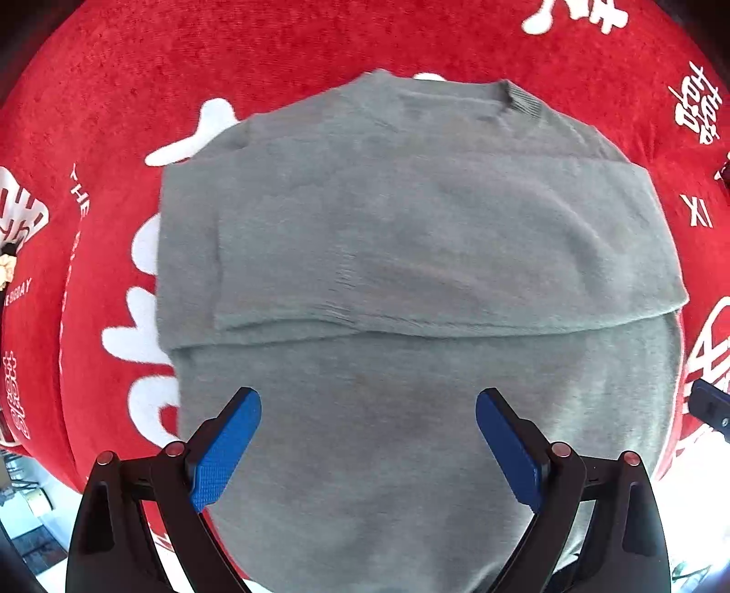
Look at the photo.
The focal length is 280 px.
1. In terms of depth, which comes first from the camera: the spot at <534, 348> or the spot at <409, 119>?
the spot at <534, 348>
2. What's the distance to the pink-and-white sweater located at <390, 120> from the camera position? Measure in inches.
no pink-and-white sweater in this image
